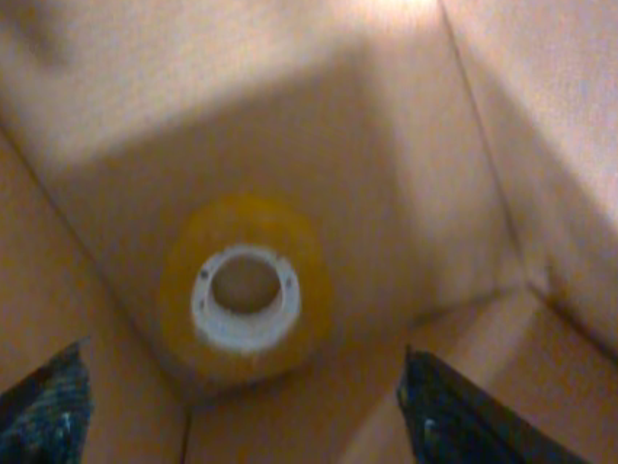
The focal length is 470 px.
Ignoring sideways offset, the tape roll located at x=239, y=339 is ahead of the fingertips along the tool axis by 5.7 cm.
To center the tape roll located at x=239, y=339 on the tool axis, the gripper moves 0.4 cm left and 4.1 cm down.
